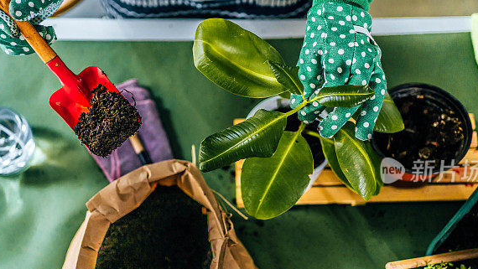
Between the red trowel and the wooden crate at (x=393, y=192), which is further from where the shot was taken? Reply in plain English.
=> The wooden crate is farther.
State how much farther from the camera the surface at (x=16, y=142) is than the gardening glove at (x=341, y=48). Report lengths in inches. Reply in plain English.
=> I'd say 5.7 inches.
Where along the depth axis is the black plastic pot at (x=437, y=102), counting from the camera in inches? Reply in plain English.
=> Depth: 30.6 inches.
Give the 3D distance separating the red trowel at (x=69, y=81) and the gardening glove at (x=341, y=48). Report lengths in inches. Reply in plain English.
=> Around 13.3 inches, point to point.
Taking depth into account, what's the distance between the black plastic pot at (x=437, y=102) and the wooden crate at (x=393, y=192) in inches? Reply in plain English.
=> 5.5 inches or so.
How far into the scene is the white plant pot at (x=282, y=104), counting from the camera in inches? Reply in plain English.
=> It's 29.2 inches away.
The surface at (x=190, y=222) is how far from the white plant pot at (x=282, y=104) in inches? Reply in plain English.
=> The distance is about 8.3 inches.
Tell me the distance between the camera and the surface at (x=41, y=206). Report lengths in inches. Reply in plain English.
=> 32.2 inches from the camera.
